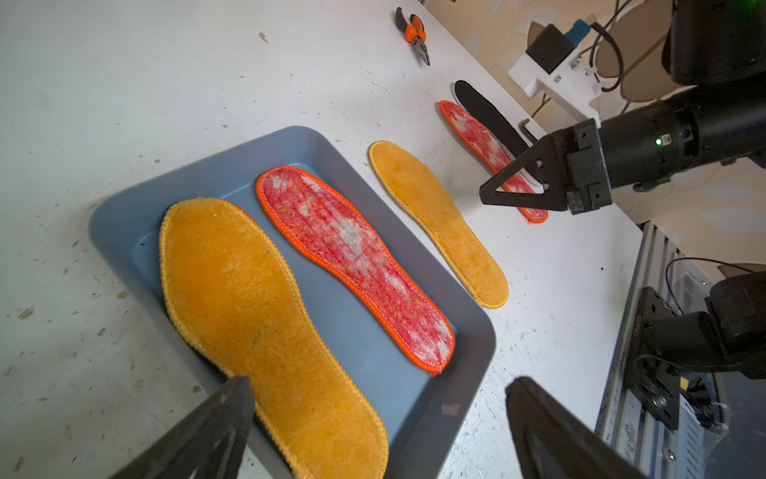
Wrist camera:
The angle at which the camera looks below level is 54 deg.
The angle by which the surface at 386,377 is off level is 2 deg.
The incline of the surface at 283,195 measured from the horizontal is 3 deg.
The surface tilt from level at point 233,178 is 74 deg.
